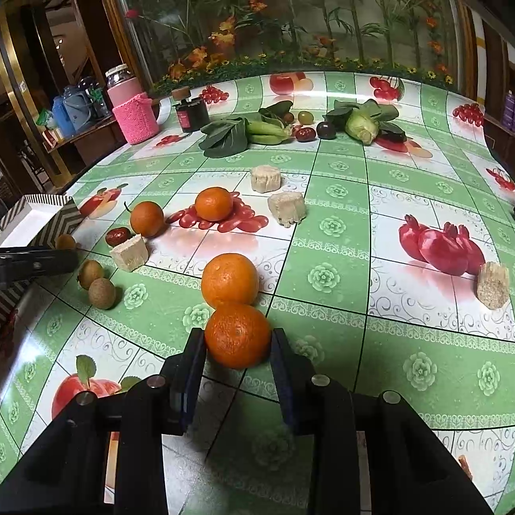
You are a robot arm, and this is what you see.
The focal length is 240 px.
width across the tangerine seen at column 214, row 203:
32 millimetres
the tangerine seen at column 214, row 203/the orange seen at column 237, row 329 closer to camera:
the orange
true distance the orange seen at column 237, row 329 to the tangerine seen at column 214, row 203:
115 millimetres
